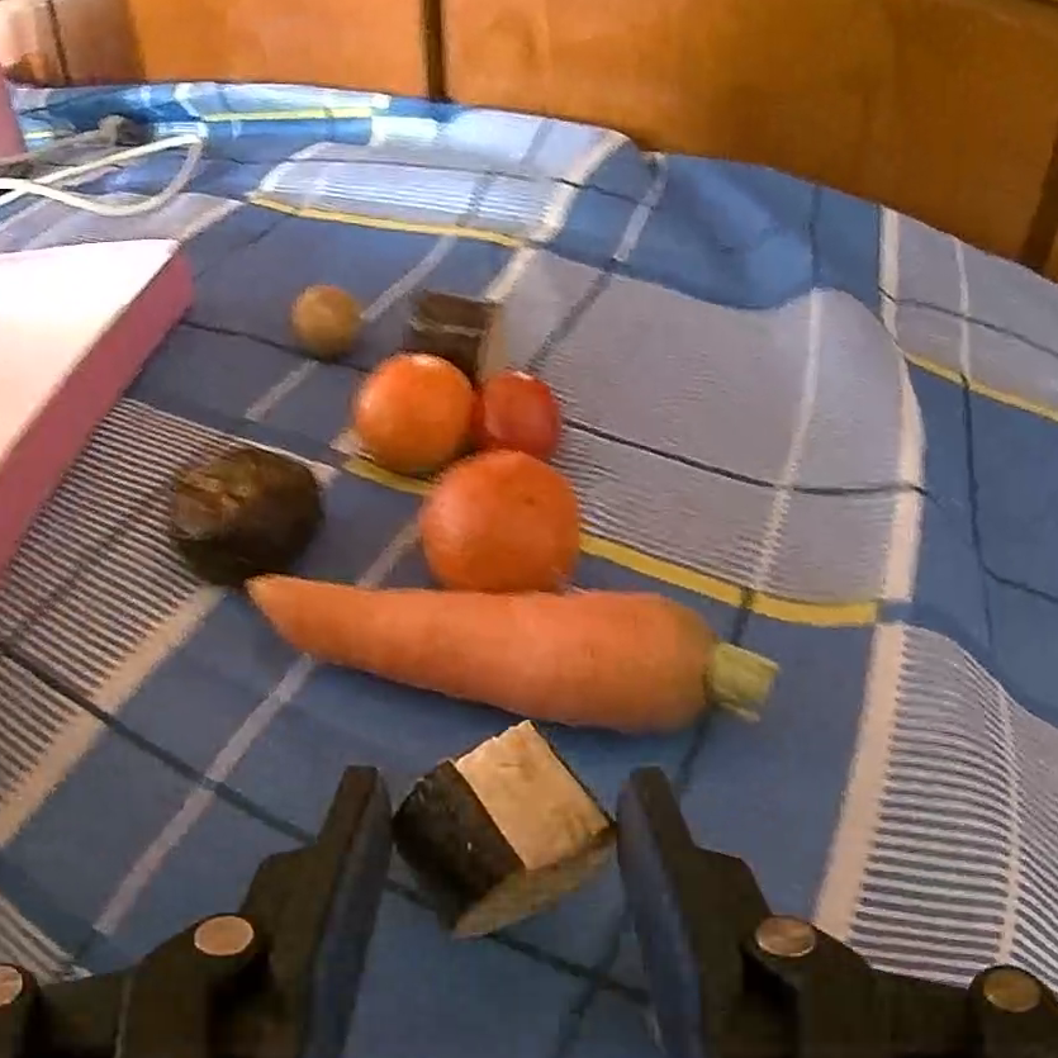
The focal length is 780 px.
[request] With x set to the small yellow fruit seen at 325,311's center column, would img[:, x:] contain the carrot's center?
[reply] Yes.
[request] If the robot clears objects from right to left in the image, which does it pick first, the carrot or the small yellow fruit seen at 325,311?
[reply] The carrot.
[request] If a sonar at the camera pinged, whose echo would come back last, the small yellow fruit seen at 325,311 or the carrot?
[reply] The small yellow fruit.
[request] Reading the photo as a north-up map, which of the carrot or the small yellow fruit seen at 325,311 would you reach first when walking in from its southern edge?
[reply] The carrot.
